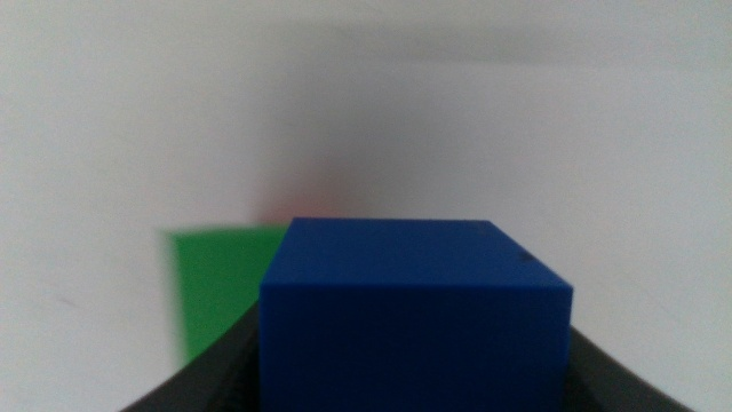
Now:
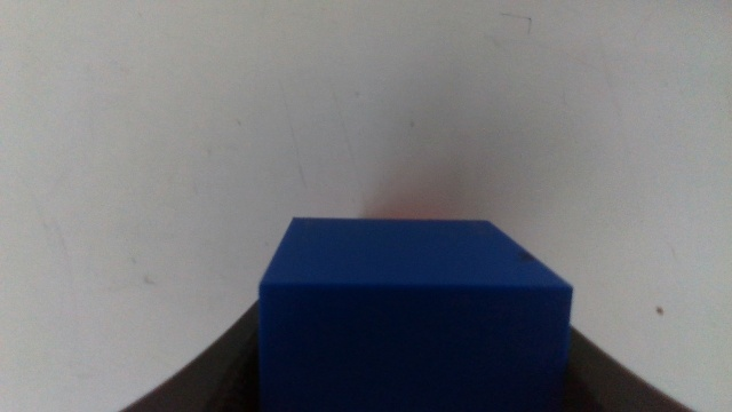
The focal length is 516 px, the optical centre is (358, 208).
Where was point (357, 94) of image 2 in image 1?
[233, 103]
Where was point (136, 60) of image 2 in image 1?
[21, 93]
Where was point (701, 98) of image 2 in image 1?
[557, 74]
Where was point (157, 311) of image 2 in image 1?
[62, 326]
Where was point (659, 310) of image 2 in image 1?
hidden
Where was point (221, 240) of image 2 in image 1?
[116, 254]
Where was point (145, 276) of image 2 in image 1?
[47, 294]
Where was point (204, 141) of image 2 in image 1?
[91, 162]
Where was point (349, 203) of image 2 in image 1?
[235, 205]
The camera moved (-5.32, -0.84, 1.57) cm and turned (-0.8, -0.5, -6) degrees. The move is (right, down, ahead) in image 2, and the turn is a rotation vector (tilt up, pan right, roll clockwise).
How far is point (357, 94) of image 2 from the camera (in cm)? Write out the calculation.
In image 1: (233, 103)
Lens distortion: small
Corrected for the turn = (233, 103) rotated by (0.8, 0.5, 6) degrees = (249, 83)
Disparity in x = 249 - 357 = -108 px
Pixels from centre = 249 - 358 = -109 px
Depth = (focal length × move right - pixels from centre × move ahead) / disparity = (516 × (-5.32) - (-109) × 1.57) / (-108) = (-2745.12 - (-171.13)) / (-108) = -2573.99 / (-108) = 23.8 cm
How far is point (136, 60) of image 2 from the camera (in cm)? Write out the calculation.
In image 1: (21, 93)
Lens distortion: small
Corrected for the turn = (21, 93) rotated by (0.8, 0.5, 6) degrees = (40, 52)
Disparity in x = 40 - 136 = -96 px
Pixels from centre = 40 - 358 = -318 px
Depth = (focal length × move right - pixels from centre × move ahead) / disparity = (516 × (-5.32) - (-318) × 1.57) / (-96) = (-2745.12 - (-499.26)) / (-96) = -2245.86 / (-96) = 23.4 cm
